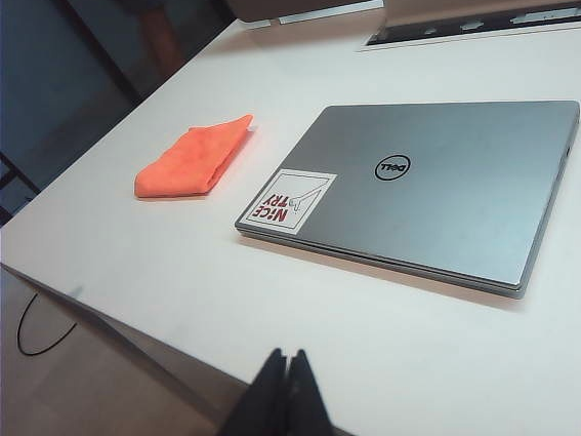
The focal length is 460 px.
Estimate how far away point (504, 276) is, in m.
0.360
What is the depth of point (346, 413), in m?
0.347
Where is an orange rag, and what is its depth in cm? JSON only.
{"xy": [190, 168], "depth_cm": 70.3}
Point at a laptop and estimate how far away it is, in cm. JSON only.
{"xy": [438, 192], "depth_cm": 45.2}
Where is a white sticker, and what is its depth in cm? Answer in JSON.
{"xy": [288, 200], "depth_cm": 53.6}
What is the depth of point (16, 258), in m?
0.744
